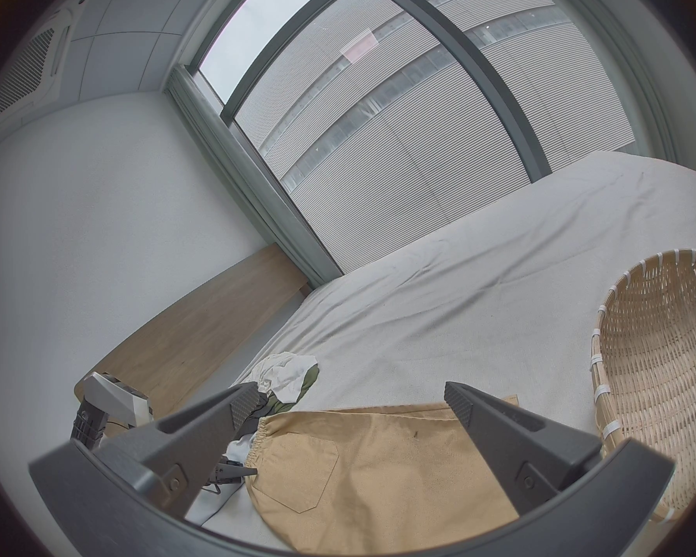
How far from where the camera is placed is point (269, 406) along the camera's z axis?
0.467 m

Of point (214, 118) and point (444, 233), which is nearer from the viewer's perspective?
point (444, 233)

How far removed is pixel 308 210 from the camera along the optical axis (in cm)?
138.5

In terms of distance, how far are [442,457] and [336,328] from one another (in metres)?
0.532

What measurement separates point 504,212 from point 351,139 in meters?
0.908

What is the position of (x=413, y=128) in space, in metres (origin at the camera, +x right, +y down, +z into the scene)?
(0.345, -0.803, 0.906)

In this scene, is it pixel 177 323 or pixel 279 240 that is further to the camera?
pixel 279 240

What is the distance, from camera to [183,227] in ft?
3.343

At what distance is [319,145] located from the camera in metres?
1.136

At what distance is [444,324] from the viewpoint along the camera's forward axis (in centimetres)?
37.7

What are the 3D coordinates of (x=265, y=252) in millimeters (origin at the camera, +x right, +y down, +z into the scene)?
(-582, -188, 1369)

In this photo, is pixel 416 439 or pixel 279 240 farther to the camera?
pixel 279 240

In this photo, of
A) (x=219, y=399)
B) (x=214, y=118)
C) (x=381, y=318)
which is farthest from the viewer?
(x=214, y=118)

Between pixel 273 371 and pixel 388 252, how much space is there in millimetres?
986

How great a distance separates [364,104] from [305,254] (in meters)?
1.013

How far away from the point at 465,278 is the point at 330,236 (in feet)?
3.569

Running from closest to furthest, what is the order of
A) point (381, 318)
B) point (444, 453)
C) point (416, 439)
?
point (444, 453) → point (416, 439) → point (381, 318)

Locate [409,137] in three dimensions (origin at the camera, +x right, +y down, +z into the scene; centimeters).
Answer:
(32.8, -76.3, 93.7)

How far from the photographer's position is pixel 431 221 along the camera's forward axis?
43.32 inches

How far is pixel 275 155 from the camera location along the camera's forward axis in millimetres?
1275

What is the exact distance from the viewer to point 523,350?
21.6cm

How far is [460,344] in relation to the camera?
0.308 metres

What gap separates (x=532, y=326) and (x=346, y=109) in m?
1.321
